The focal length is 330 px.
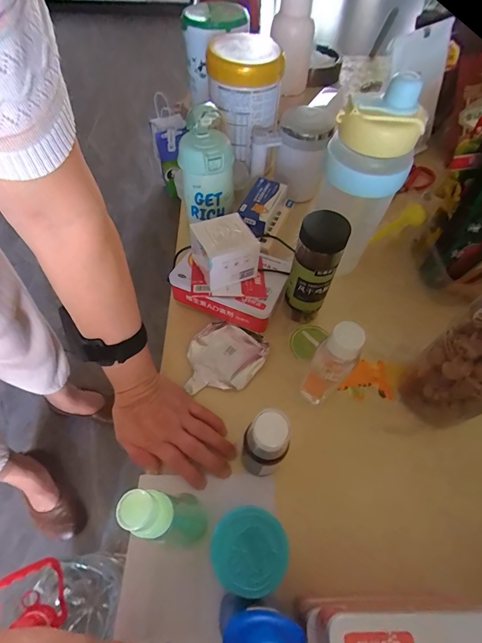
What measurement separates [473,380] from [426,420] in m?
0.099

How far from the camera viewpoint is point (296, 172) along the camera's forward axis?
54.0 cm

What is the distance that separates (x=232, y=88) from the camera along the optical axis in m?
0.514

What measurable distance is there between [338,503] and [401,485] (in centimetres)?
7.6

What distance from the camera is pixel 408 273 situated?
0.549 meters

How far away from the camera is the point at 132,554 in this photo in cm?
33.2

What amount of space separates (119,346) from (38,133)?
203mm

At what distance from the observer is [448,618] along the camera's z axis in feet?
0.675

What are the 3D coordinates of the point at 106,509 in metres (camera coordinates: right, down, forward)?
(-0.314, 0.440, 0.780)

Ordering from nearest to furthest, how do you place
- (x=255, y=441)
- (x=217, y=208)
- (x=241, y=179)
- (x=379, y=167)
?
(x=255, y=441) → (x=379, y=167) → (x=217, y=208) → (x=241, y=179)

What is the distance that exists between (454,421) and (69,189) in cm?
45.1

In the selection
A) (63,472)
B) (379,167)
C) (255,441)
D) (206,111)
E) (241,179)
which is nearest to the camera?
(255,441)

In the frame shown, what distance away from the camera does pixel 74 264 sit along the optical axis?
0.269 meters

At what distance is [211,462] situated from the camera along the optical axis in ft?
1.180

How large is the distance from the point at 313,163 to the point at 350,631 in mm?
521

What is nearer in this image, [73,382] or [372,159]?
[372,159]

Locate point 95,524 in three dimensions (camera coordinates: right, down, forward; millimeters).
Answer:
(-333, 463, 763)

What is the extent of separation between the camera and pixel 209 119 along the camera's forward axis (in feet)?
1.380

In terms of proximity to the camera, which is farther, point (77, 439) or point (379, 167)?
point (77, 439)

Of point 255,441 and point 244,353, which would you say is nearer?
point 255,441

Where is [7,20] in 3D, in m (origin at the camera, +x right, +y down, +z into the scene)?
(-0.112, -0.145, 0.160)

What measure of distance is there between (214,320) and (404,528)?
33.5 centimetres

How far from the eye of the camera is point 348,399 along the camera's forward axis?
1.385 feet
